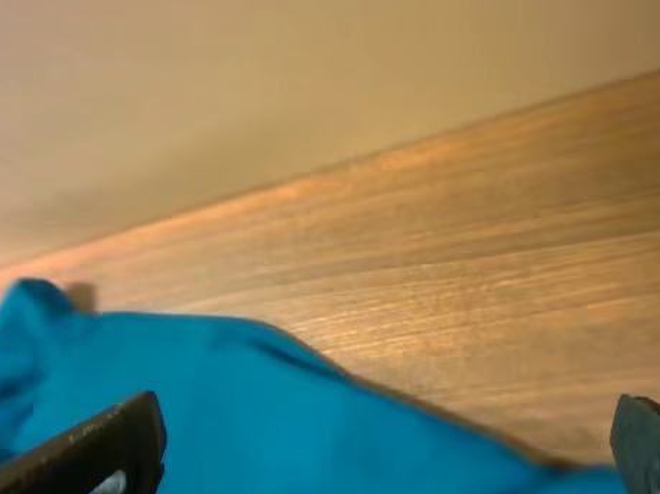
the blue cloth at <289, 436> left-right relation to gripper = left
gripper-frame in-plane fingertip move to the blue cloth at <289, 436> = left by 78mm / down by 187mm
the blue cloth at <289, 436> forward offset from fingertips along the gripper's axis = 170mm
